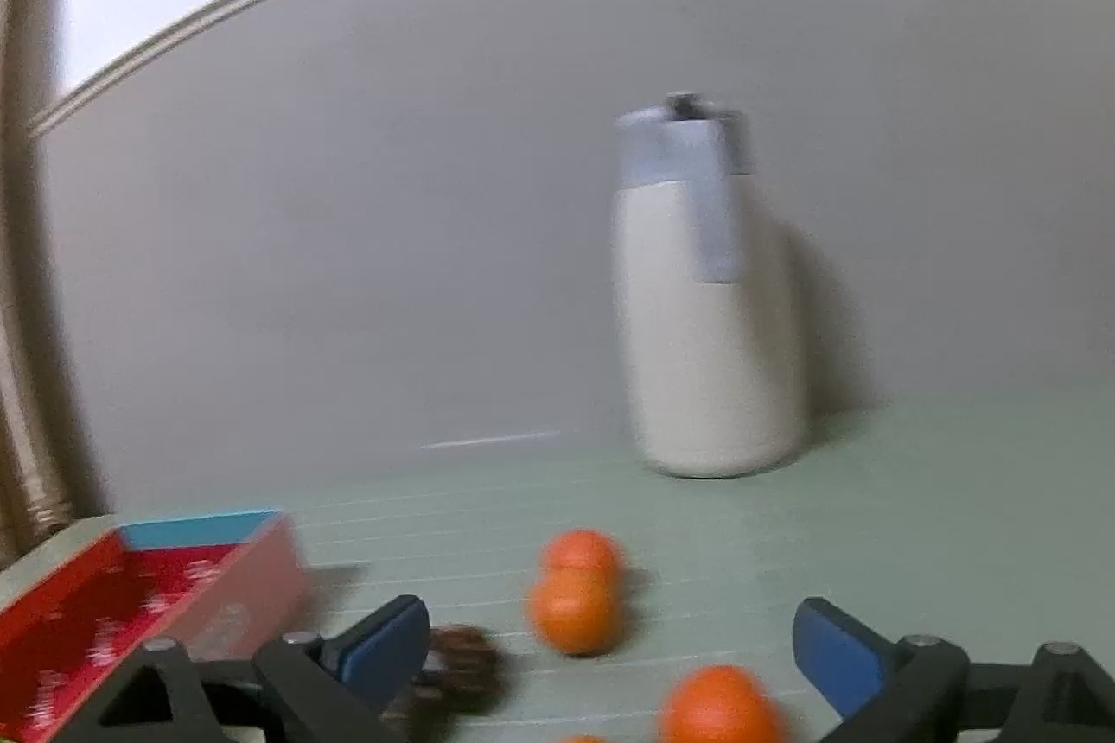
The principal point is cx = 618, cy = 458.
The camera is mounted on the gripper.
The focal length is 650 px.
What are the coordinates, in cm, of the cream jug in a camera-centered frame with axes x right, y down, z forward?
(6.5, -7.1, 44.0)
